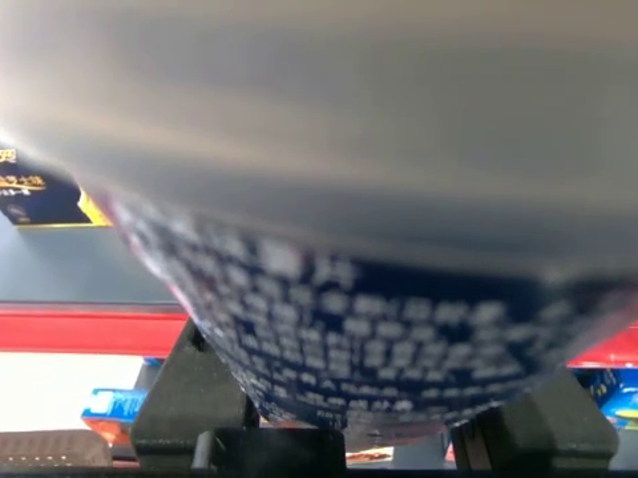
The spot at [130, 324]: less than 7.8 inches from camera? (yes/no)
No.
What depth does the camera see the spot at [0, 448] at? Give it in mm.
343 millimetres.
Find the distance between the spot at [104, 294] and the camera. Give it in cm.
37.4 centimetres.
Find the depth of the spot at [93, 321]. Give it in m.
0.369 metres.
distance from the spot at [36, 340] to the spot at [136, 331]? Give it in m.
0.095 metres.
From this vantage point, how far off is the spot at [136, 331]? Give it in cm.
36.9 centimetres.
